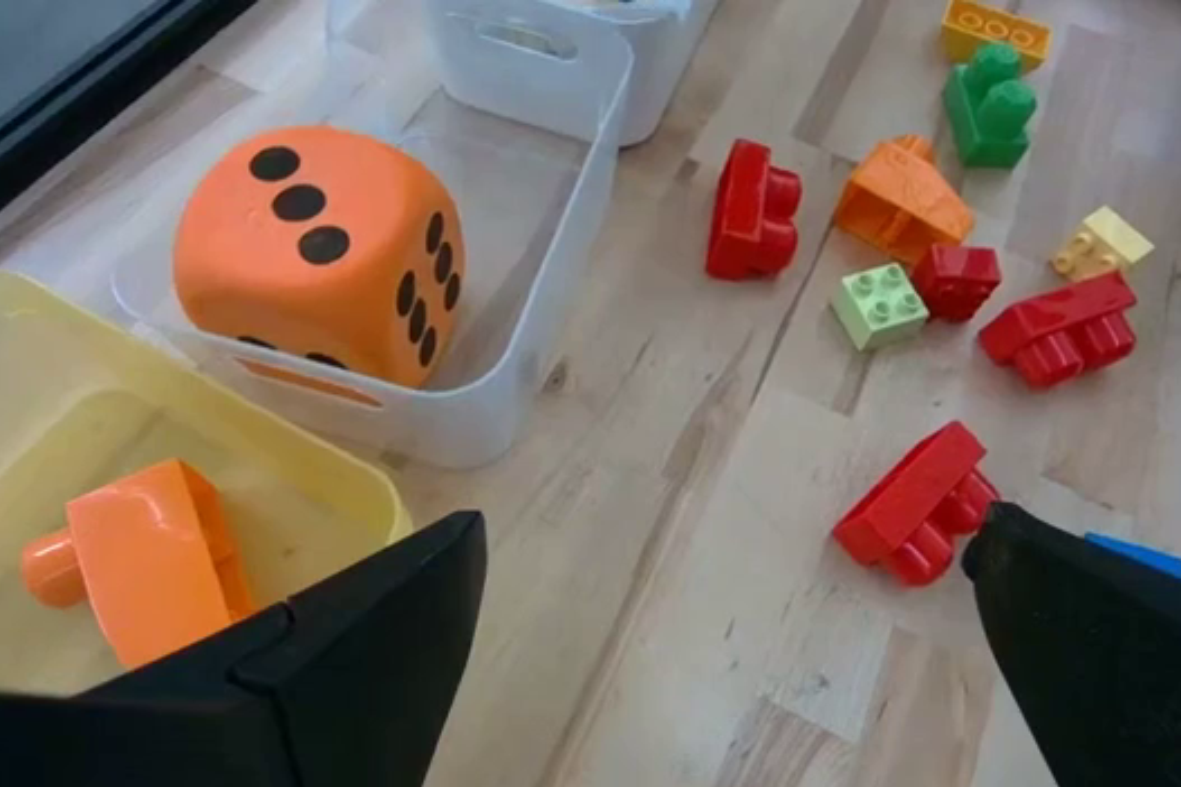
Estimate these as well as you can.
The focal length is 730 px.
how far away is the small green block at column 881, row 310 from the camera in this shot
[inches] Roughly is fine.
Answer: I'd say 13 inches.
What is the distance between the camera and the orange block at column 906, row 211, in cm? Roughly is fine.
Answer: It's 35 centimetres away.
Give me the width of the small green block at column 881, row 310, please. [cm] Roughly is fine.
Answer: Probably around 4 centimetres.
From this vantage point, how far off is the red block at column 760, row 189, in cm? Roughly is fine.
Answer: Looks like 35 centimetres.
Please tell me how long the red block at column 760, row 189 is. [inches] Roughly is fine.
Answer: Roughly 3 inches.
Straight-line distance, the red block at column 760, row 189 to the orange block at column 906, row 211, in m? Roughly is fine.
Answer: I'd say 0.07 metres.
